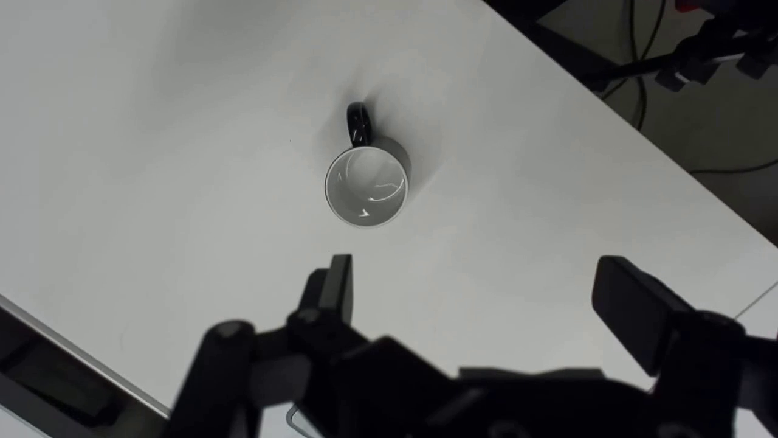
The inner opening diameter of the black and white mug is 0.073 metres.
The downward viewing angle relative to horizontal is 73 degrees.
